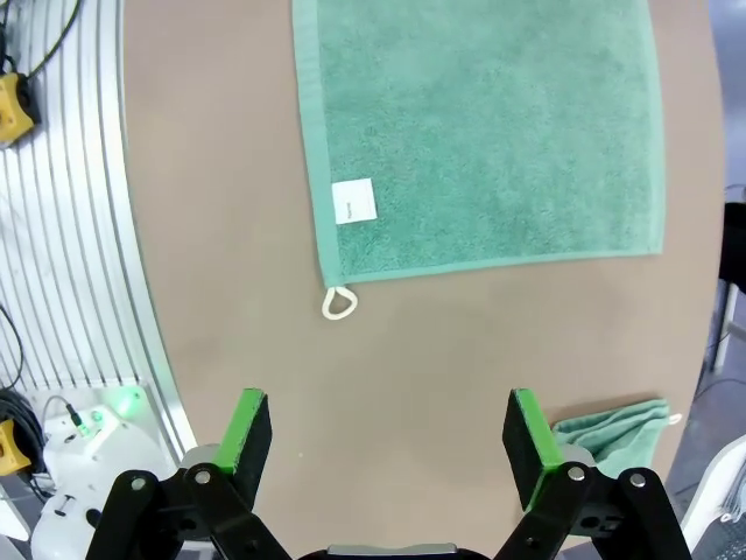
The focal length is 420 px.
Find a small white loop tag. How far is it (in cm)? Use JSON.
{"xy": [332, 292], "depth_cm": 34.2}
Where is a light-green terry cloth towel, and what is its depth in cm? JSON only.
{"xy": [483, 133], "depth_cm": 31.7}
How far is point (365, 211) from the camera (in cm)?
32.7
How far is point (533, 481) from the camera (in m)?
0.099
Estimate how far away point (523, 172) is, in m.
0.328
